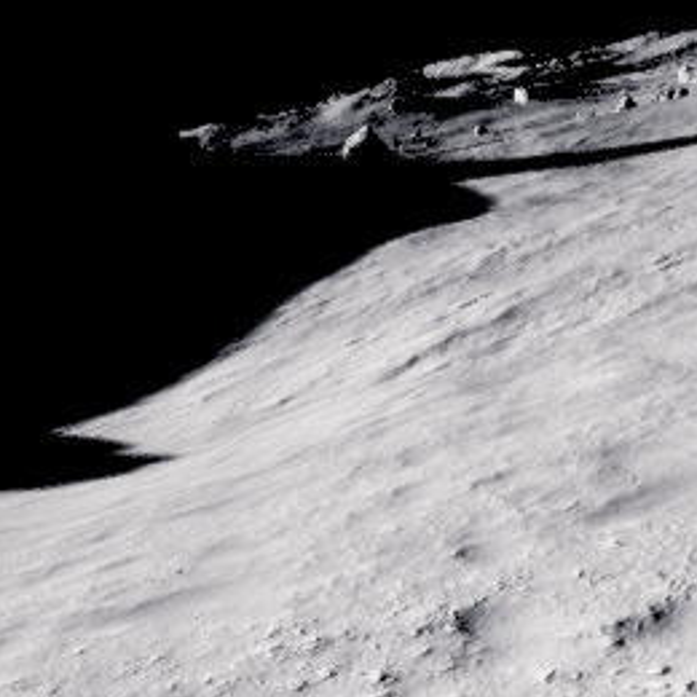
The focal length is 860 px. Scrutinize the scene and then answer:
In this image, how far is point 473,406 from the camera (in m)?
13.6

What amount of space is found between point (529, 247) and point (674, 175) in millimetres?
16597

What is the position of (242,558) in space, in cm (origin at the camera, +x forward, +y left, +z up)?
(832, 107, -213)

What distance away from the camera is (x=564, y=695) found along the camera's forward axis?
4.31m

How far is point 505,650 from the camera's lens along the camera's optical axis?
4.98 m

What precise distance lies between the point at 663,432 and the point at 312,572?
4140 mm

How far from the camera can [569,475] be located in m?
8.51

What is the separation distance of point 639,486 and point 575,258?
21.0 m

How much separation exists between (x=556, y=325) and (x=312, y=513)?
37.6ft

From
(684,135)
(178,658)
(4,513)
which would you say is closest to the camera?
(178,658)

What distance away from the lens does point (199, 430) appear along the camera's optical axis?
20.6 metres

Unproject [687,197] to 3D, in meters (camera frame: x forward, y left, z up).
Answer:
(34.16, -11.59, 4.84)

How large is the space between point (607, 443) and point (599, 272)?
617 inches

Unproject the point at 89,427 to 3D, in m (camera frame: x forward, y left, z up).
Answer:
(24.09, 7.54, -2.34)

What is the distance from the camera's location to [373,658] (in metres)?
5.22

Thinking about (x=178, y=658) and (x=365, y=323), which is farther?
(x=365, y=323)

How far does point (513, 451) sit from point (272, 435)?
788 cm

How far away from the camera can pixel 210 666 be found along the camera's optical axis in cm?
560

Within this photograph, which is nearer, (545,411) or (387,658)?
(387,658)

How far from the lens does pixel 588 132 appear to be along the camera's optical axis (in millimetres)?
71780

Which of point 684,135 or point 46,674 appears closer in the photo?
point 46,674

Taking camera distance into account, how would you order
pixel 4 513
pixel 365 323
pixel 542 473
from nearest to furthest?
pixel 542 473, pixel 4 513, pixel 365 323

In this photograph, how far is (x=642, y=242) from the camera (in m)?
26.8
